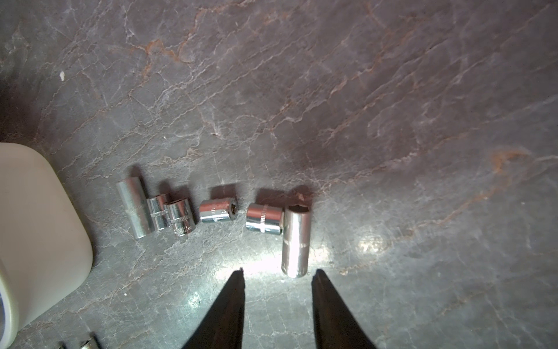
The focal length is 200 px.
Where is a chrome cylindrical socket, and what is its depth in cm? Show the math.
Position in the image: (297, 213)
Opposite edges: (283, 240), (309, 241)
Size in pixels = √((309 - 283)² + (241 - 240)²) = 26 px
Physical size ≈ 1.9 cm
Depth = focal length · physical size / size in pixels = 200 · 1.9 / 26 = 14.6 cm
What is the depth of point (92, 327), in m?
0.217
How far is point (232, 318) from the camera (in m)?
0.073
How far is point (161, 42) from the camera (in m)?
0.154
